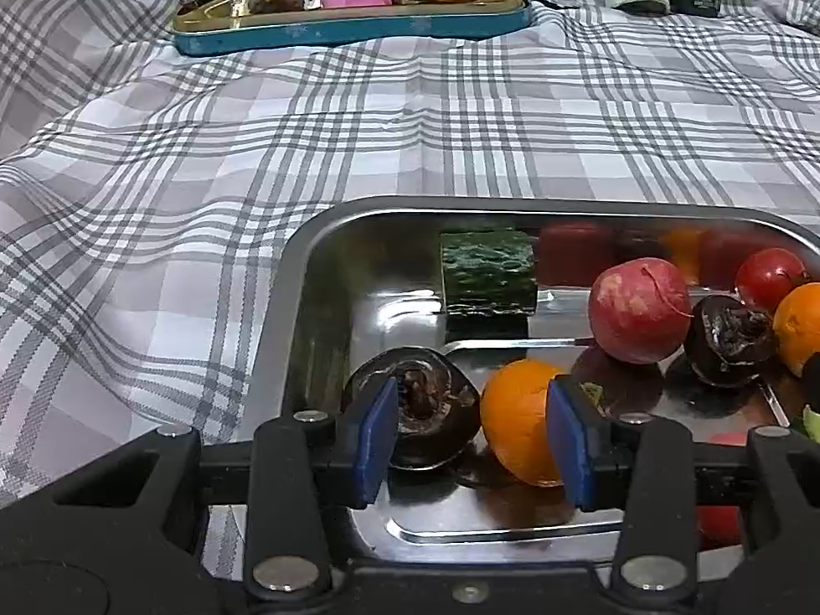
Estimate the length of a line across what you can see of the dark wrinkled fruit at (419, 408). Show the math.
Real size ≈ 4.3 cm
Edge pixels: (379, 354), (455, 457)
Size in pixels = √((455 − 379)² + (457 − 354)²) = 128 px
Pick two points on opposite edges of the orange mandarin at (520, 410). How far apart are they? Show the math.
Real size ≈ 3.9 cm
Edge pixels: (520, 482), (521, 359)
Size in pixels = √((521 − 520)² + (482 − 359)²) = 123 px
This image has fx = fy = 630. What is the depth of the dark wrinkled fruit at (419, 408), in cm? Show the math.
Depth = focal length × real size ÷ size in pixels = 630 × 4.3 ÷ 128 = 21.2 cm
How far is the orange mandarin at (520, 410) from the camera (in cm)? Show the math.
Depth = focal length × real size ÷ size in pixels = 630 × 3.9 ÷ 123 = 20.0 cm
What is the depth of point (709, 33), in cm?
51.6
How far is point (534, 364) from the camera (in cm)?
20.1
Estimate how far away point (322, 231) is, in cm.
25.4
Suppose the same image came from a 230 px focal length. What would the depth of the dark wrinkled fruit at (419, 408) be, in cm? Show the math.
Depth = focal length × real size ÷ size in pixels = 230 × 4.3 ÷ 128 = 7.7 cm
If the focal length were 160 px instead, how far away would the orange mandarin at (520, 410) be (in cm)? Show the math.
Depth = focal length × real size ÷ size in pixels = 160 × 3.9 ÷ 123 = 5.1 cm
